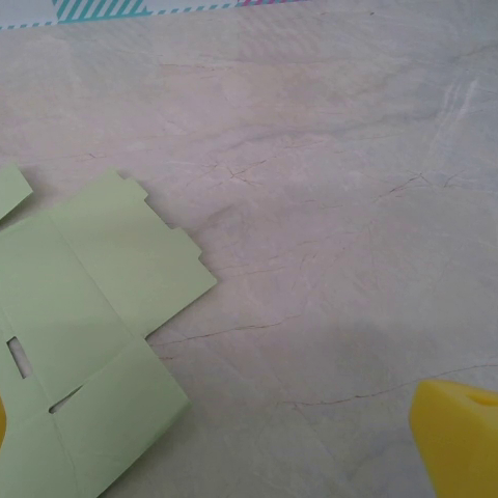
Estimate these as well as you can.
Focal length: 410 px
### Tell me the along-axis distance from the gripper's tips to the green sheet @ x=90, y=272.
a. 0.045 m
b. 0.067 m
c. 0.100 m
c

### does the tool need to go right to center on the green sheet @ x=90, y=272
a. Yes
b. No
b

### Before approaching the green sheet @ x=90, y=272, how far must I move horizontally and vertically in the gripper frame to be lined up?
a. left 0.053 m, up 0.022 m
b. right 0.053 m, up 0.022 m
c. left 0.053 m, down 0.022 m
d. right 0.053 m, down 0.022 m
c

